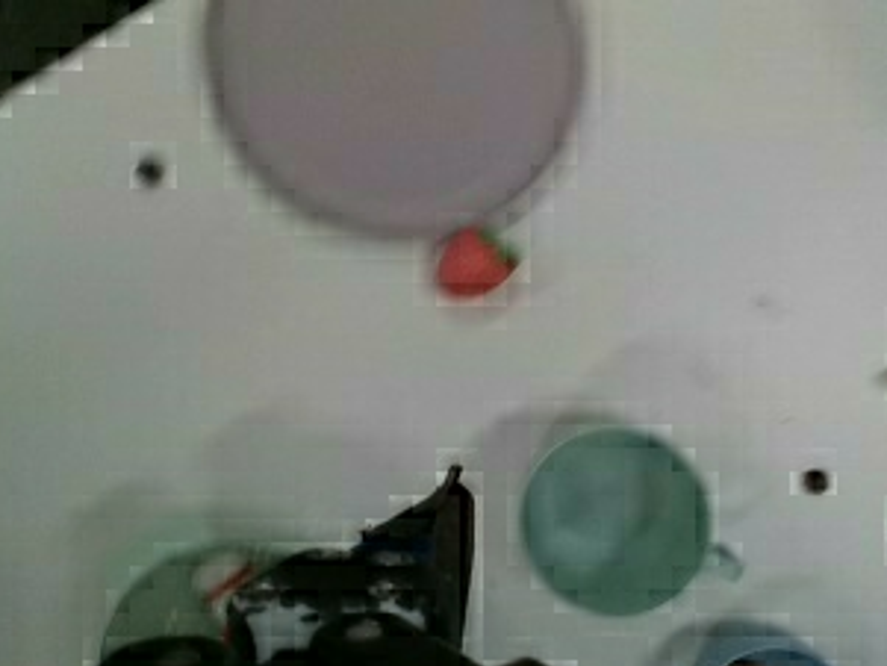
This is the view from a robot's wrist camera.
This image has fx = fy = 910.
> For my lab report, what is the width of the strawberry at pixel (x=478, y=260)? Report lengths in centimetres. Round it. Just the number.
4
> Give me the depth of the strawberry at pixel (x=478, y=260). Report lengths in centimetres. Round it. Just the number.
60
